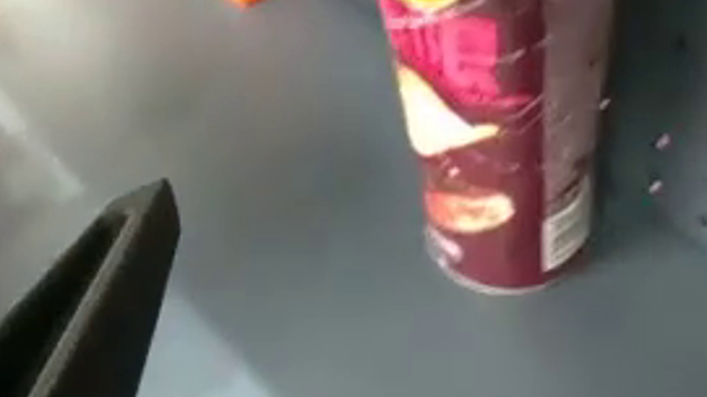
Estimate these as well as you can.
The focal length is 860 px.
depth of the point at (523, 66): 0.242 m.
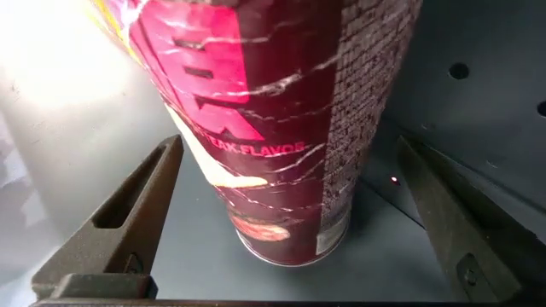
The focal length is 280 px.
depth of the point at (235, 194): 0.095 m.
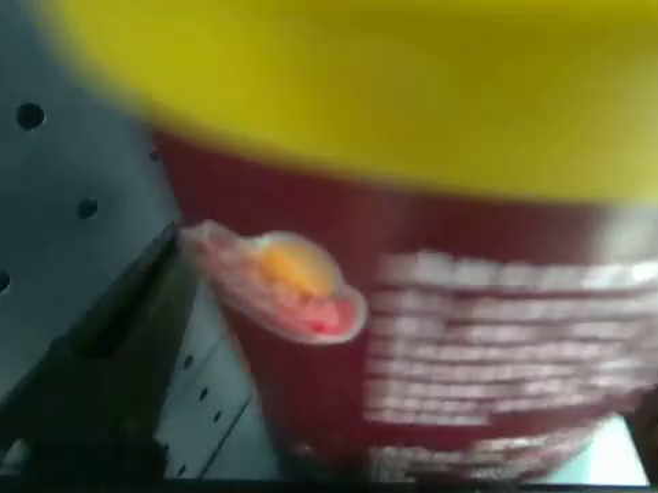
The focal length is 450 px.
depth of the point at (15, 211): 0.101 m.
